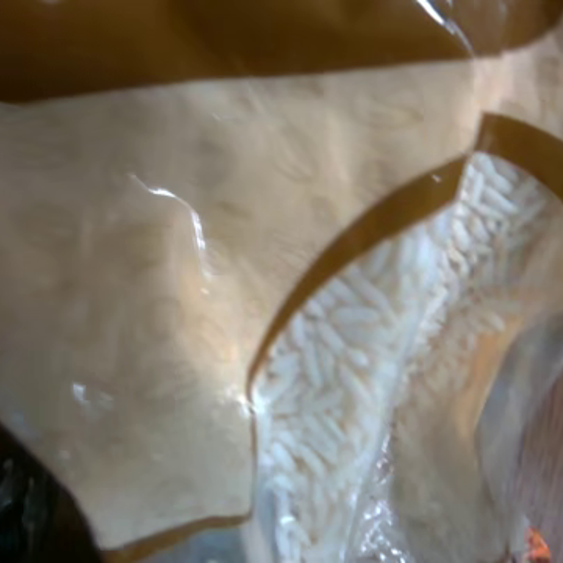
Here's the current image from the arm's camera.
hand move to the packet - 8 millimetres to the left; 53 millimetres up; 18 millimetres back.
